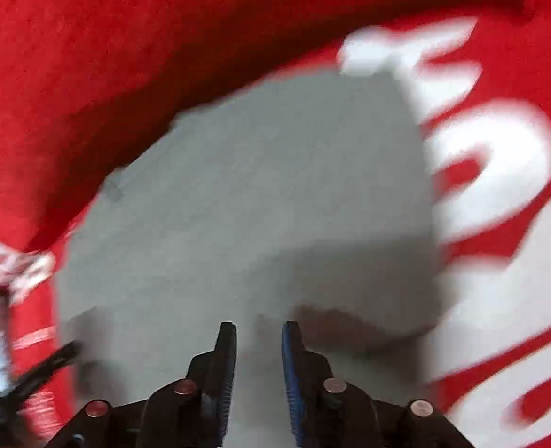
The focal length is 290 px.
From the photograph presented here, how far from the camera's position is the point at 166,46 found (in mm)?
153

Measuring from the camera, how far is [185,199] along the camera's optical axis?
231 mm

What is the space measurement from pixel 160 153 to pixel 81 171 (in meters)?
0.091

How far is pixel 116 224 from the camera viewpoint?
0.280m

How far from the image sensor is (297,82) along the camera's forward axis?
0.661 ft

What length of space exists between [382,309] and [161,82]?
21.0cm

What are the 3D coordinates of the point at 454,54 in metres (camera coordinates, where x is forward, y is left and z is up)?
(0.159, -0.136, 0.132)

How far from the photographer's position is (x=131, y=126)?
212 millimetres

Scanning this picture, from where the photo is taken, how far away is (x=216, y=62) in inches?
7.02

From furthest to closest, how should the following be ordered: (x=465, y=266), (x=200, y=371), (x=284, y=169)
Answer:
1. (x=284, y=169)
2. (x=465, y=266)
3. (x=200, y=371)

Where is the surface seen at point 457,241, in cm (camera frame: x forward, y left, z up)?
(14.2, -10.5, -0.7)

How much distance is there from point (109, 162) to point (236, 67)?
0.520 feet

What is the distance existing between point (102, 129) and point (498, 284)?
0.302 meters

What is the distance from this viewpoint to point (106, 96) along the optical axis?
0.570 ft

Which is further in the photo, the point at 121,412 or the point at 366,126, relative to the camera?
the point at 366,126

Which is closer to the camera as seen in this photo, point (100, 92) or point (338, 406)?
point (338, 406)

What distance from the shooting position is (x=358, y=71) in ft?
0.608

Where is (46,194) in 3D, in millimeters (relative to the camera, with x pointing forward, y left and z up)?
(259, 265, 43)

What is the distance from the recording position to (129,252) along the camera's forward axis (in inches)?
10.18

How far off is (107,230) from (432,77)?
34.3 cm

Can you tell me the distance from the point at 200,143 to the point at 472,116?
0.209 meters

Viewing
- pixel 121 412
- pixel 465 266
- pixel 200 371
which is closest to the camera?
pixel 121 412
